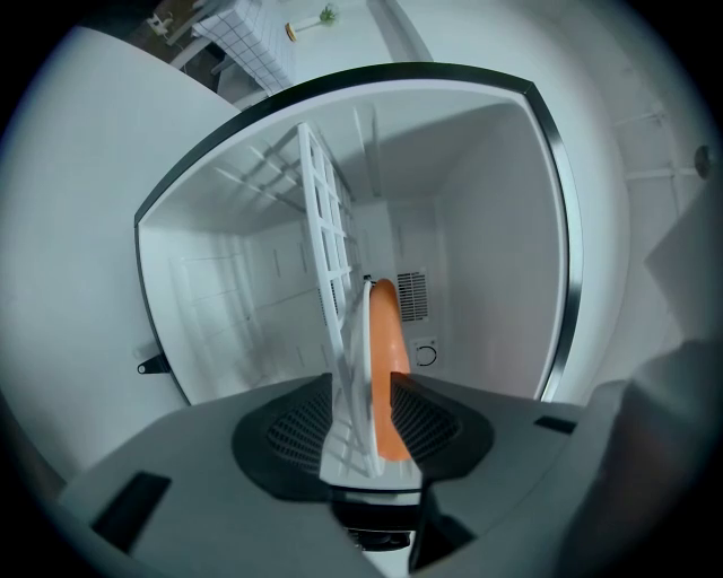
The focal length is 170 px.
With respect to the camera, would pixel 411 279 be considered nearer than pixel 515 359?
No

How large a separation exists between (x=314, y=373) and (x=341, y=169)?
0.380 meters

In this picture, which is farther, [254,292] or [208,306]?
[254,292]

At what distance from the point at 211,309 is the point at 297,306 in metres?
0.156

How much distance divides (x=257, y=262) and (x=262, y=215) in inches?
4.87

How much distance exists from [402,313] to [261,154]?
0.968 ft

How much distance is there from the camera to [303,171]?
8.9 centimetres

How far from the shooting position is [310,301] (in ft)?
1.054

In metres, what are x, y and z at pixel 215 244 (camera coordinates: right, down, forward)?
(-0.261, -0.083, 0.243)

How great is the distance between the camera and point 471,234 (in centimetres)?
18.0

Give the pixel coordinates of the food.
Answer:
(389,350)

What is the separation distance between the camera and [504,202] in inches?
4.35

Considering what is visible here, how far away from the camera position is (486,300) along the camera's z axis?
6.63 inches

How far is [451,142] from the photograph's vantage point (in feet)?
0.373

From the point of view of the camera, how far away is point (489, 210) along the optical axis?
5.28 inches

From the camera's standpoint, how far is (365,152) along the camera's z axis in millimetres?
130

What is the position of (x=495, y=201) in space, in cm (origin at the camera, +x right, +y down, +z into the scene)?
(12.2, -8.2, 12.2)

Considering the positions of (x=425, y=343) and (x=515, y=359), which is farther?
(x=425, y=343)
